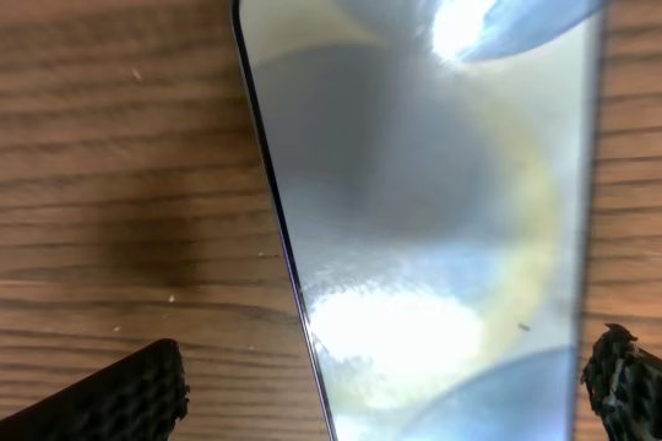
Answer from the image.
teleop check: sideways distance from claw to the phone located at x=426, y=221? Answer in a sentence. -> The arm's lateral step to align the jaws with the phone located at x=426, y=221 is 13 millimetres right.
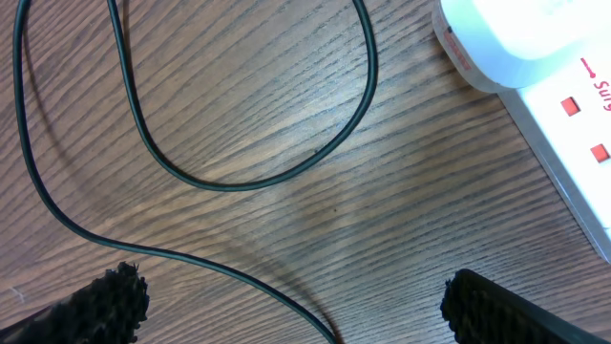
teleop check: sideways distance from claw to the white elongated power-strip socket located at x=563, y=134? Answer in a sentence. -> The arm's lateral step to align the jaws with the white elongated power-strip socket located at x=563, y=134 is 107 millimetres right.
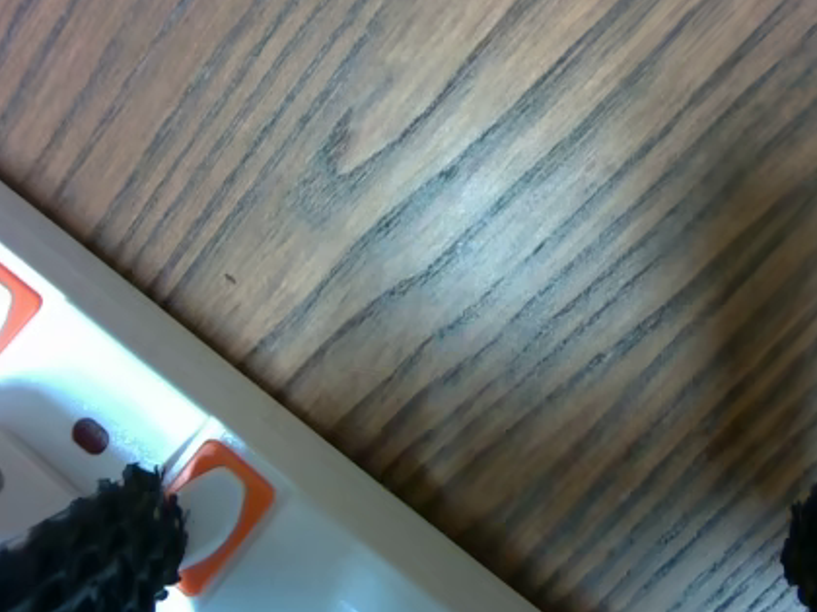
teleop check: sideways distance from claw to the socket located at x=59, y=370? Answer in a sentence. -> The arm's lateral step to align the jaws with the socket located at x=59, y=370 is 76 millimetres left.
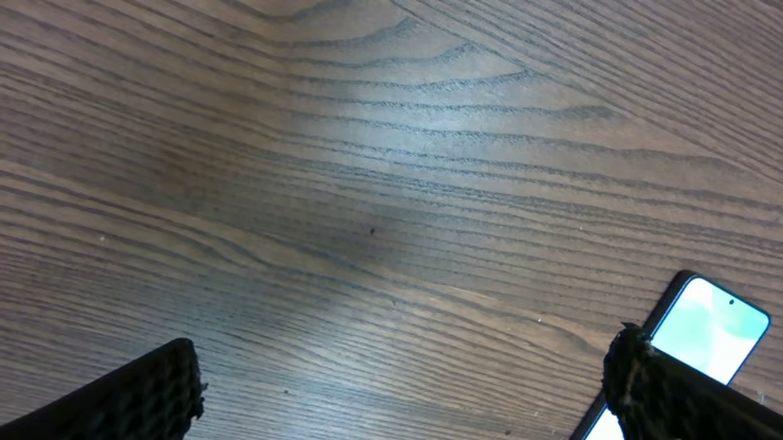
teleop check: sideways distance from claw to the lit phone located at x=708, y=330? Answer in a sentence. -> The arm's lateral step to align the jaws with the lit phone located at x=708, y=330 is 197 millimetres right.
